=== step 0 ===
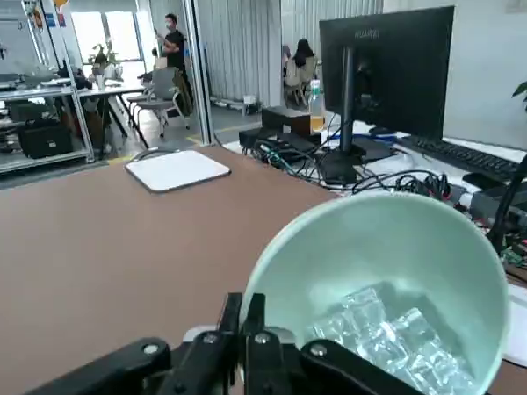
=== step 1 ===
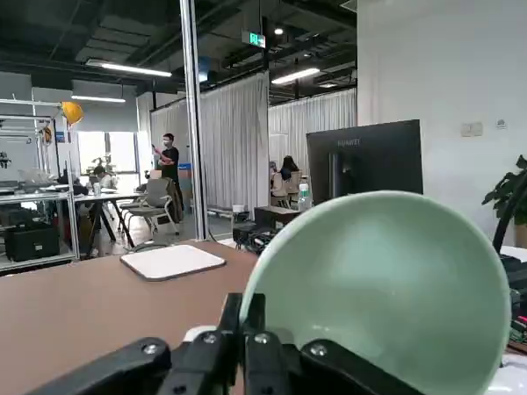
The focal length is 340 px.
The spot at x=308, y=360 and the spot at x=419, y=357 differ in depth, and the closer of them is the spot at x=308, y=360.
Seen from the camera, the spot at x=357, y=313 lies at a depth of 17.7 centimeters.
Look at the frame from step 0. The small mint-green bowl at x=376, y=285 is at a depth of 18.0 centimeters.
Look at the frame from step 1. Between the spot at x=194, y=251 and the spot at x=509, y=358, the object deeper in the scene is the spot at x=194, y=251.
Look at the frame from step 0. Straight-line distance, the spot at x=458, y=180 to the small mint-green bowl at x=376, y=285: 82.4 centimeters.
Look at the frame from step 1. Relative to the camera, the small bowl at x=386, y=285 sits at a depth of 17.4 centimeters.
